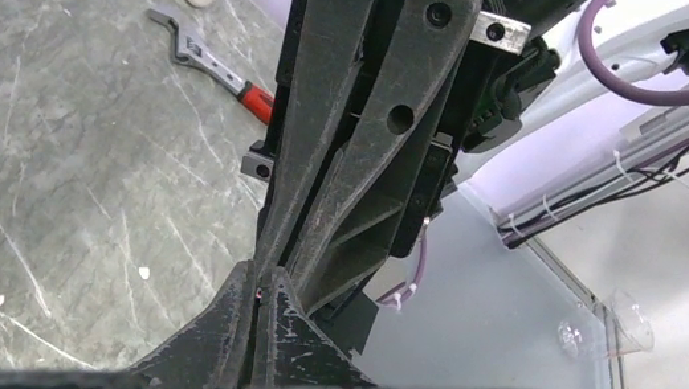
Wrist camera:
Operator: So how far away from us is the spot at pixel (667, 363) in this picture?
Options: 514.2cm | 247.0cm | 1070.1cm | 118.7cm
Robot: 118.7cm
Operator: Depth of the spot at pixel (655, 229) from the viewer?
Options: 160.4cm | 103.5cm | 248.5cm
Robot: 103.5cm
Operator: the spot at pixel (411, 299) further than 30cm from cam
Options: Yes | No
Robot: Yes
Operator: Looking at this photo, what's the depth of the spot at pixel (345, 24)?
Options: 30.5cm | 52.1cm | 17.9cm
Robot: 17.9cm
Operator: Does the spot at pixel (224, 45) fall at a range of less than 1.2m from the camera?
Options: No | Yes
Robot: Yes
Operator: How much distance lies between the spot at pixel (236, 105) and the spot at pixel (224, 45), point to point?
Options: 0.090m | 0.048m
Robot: 0.090m
